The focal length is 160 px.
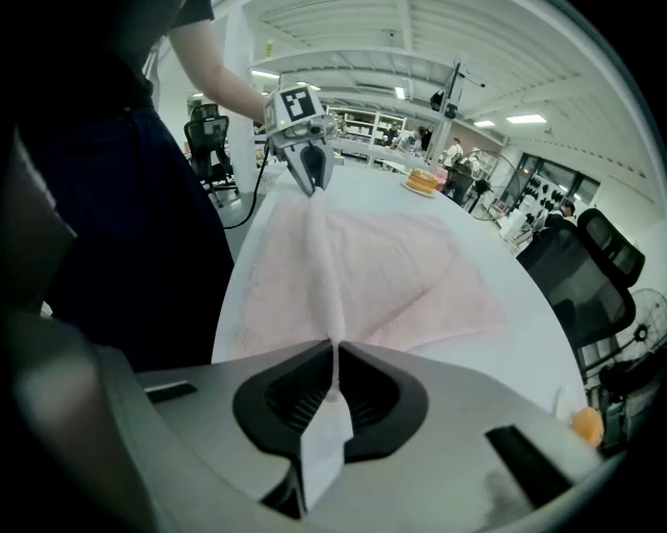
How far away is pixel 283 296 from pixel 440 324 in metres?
0.19

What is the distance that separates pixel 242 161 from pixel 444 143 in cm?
219.1

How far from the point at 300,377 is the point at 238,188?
99.84 inches

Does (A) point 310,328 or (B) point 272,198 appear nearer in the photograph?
(A) point 310,328

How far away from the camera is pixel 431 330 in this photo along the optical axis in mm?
156

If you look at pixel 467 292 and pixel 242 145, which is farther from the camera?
pixel 242 145

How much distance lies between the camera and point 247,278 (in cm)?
18.5

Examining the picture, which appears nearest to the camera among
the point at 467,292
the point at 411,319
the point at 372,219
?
the point at 411,319

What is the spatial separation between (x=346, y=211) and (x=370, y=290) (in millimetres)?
202

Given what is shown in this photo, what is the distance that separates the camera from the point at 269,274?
0.19m

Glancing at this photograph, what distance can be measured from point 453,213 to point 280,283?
55.1 cm

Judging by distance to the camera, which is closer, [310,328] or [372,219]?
[310,328]

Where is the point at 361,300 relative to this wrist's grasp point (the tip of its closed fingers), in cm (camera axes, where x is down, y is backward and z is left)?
(-0.7, -7.0, -3.8)

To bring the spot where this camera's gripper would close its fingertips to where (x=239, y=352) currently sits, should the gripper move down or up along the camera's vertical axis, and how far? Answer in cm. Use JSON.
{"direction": "down", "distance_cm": 3.5}

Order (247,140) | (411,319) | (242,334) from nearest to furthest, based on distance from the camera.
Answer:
(242,334)
(411,319)
(247,140)

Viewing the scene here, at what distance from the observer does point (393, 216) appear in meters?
0.34

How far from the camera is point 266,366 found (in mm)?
60

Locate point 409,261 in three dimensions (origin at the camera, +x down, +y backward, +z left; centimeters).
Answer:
(0.1, -23.2, -11.7)

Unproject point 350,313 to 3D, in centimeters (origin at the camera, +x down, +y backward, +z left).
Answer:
(5.7, -16.4, -1.7)

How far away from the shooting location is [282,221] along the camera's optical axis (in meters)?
0.28

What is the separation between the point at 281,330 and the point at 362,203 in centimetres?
33.4

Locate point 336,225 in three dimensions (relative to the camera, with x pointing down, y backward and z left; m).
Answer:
(-0.066, -0.283, -0.003)

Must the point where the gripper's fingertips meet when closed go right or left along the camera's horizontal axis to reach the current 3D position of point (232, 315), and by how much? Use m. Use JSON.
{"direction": "left", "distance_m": 0.104}

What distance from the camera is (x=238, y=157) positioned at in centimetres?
158.9

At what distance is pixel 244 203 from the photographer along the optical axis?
1.78 metres

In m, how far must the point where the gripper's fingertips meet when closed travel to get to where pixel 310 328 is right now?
0.05

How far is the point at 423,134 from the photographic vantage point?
4.253ft
